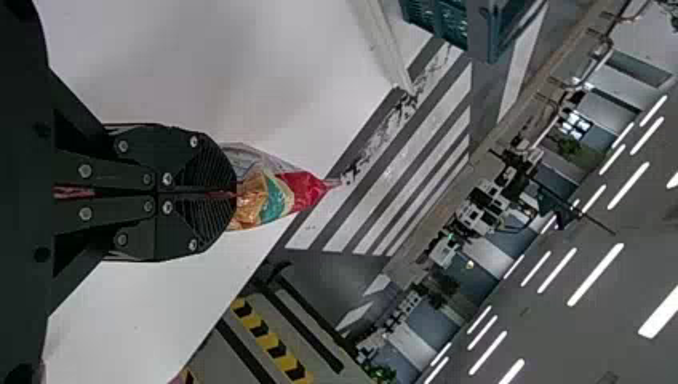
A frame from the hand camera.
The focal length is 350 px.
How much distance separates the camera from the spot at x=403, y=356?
47.6 ft
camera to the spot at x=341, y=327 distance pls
23.7 ft
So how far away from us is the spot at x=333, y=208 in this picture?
9.5 ft
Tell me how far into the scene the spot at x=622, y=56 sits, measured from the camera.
37.6 ft
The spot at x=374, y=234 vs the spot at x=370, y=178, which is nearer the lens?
The spot at x=370, y=178
